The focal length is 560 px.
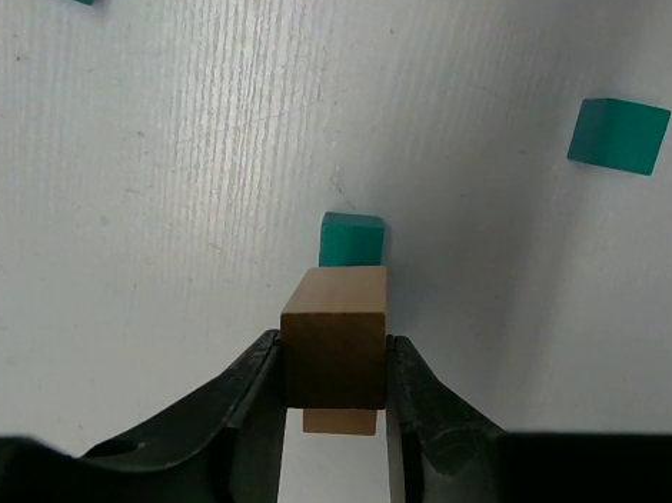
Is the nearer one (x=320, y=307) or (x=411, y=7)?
(x=320, y=307)

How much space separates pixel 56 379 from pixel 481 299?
202 millimetres

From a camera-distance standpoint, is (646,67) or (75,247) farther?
(75,247)

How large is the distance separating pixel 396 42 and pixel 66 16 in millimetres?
130

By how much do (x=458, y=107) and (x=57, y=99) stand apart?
16.3 cm

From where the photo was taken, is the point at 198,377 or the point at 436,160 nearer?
the point at 436,160

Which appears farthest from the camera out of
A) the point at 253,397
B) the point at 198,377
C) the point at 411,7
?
the point at 198,377

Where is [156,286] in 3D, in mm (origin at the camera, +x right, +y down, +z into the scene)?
(-80, 16, 253)

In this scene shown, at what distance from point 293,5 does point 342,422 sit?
0.163m

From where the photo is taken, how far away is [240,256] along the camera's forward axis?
0.248 m

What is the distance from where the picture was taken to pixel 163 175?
0.241 metres

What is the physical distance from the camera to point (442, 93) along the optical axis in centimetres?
23.0

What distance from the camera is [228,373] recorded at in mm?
110

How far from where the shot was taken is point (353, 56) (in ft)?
0.746

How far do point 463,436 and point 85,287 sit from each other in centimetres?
21.9

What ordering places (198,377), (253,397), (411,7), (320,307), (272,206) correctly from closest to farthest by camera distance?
(253,397)
(320,307)
(411,7)
(272,206)
(198,377)

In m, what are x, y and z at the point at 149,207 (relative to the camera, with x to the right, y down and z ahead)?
(-0.080, -0.018, 0.244)

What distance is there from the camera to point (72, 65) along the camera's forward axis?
0.760 feet

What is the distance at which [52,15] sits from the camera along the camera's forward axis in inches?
8.94

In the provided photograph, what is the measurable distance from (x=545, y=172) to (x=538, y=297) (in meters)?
0.056

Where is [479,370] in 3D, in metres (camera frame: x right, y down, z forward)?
(0.068, 0.056, 0.259)

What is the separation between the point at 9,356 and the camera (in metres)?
0.263

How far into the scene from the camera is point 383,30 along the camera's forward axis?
225 millimetres
